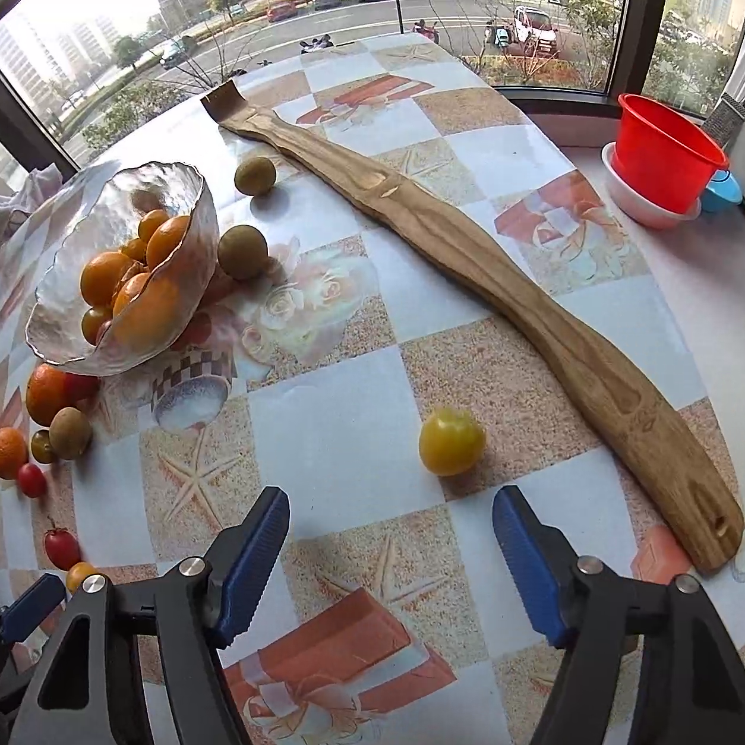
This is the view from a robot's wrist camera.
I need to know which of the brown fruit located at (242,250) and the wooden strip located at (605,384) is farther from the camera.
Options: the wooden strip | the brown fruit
the brown fruit
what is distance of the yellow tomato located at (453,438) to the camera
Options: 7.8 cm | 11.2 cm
11.2 cm
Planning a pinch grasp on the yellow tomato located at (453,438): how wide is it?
2.1 cm
